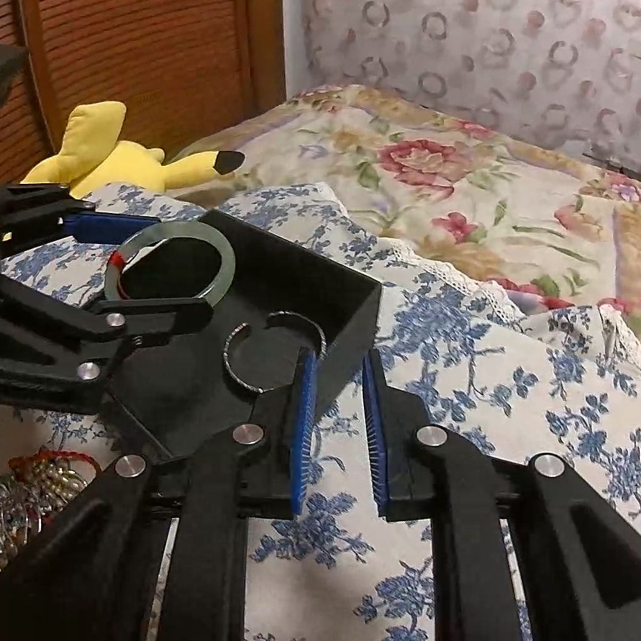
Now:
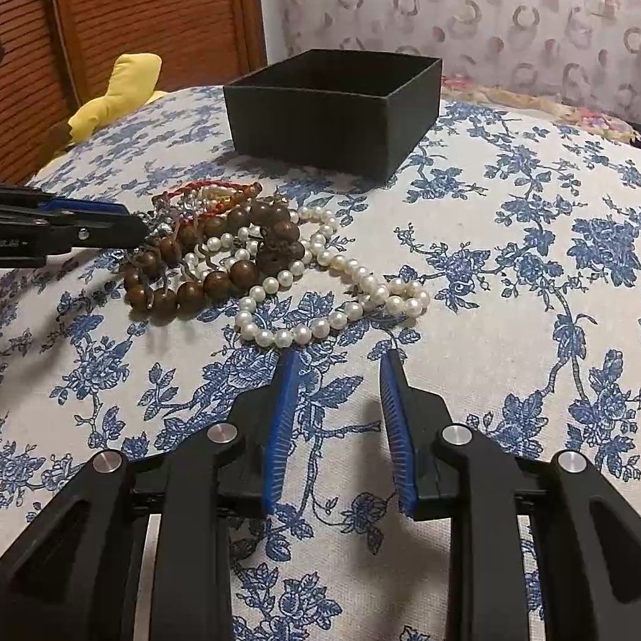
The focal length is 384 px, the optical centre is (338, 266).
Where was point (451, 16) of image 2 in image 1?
[483, 45]
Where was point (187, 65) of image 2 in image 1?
[180, 88]
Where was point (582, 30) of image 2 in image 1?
[623, 74]
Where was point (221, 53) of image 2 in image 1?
[221, 74]
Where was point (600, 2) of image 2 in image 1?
out of view
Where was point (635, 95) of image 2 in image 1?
out of view
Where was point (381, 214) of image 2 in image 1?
hidden
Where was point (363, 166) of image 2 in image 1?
hidden
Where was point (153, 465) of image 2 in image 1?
on the gripper
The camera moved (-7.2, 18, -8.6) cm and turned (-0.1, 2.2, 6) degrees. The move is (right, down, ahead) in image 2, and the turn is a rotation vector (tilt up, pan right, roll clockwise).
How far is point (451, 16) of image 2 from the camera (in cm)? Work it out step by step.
Match in image 1: (483, 45)
Lens distortion: too large to triangulate
Estimated depth ≈ 164.9 cm
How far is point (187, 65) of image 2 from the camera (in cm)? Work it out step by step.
Match in image 1: (180, 88)
Lens distortion: too large to triangulate
Estimated depth ≈ 103.5 cm
